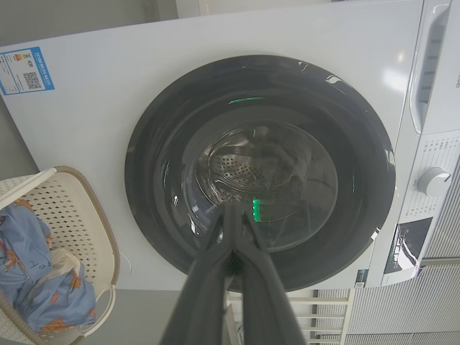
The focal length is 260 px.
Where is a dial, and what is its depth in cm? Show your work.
Position in the image: (432, 181)
Edge pixels: (427, 195), (438, 167)
Size in the image = sqrt((438 - 427)**2 + (195 - 167)**2) = 30 px
Actual size ~ 5.6 cm
Distance from the camera = focal length * actual size / size in the image = 260 * 5.6 / 30 = 48.5 cm
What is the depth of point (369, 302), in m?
1.867
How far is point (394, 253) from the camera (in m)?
0.575
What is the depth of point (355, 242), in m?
0.502
